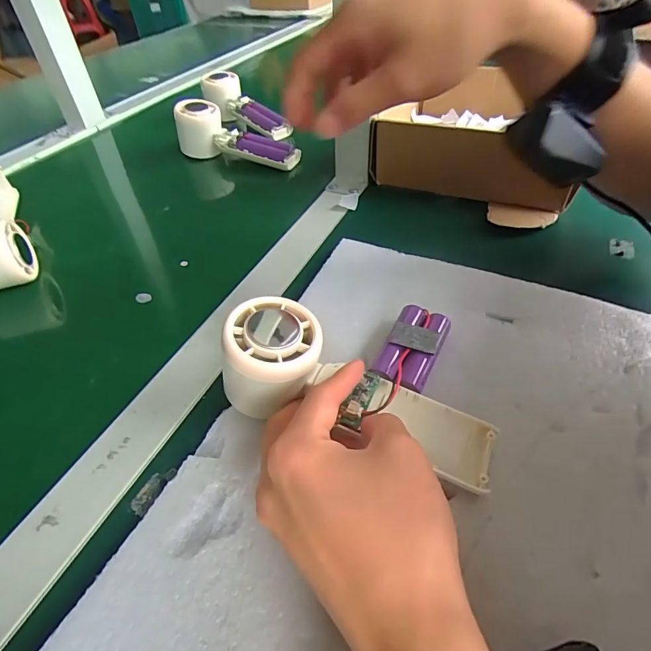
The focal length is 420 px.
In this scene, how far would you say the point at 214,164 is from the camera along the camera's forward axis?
562mm

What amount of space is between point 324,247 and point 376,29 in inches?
7.55

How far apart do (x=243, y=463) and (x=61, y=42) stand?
627 millimetres

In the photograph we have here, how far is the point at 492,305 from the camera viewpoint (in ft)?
1.058

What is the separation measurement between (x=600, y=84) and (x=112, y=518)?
0.373 metres

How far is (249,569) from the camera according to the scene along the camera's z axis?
0.669ft

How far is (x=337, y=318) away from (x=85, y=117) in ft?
1.812

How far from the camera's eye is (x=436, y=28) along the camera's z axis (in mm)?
218

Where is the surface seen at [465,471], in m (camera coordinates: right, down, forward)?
(0.075, 0.078, 0.223)

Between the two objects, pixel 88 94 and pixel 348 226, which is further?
pixel 88 94

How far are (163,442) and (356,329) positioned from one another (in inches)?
5.98

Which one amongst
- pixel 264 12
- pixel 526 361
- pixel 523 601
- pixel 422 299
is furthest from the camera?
pixel 264 12

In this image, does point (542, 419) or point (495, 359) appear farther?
point (495, 359)

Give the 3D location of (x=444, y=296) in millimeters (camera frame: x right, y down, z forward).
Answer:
(94, -23, 328)

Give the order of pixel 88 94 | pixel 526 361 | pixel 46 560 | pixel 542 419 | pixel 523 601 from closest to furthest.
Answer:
pixel 523 601 → pixel 46 560 → pixel 542 419 → pixel 526 361 → pixel 88 94

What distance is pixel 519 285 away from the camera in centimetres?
33.7

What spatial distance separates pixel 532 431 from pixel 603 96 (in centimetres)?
20.6

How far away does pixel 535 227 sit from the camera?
0.399m

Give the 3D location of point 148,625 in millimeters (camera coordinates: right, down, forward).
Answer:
(-79, 134, 186)

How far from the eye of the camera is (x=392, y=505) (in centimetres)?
15.6

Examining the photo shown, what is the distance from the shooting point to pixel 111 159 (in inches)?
26.06

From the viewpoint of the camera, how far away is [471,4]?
0.699ft

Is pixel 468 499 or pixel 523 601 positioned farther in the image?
pixel 468 499
